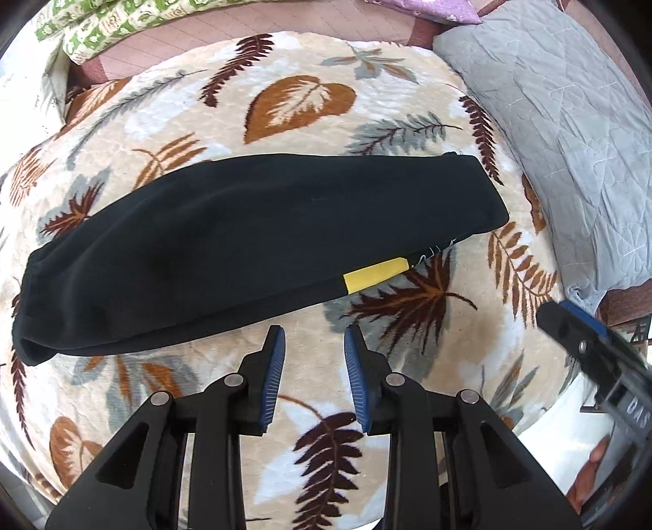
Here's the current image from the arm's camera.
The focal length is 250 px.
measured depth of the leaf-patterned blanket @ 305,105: 0.260m
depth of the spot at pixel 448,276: 0.219m
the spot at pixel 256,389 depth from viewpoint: 0.075m
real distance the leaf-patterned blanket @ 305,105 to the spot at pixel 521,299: 0.345m
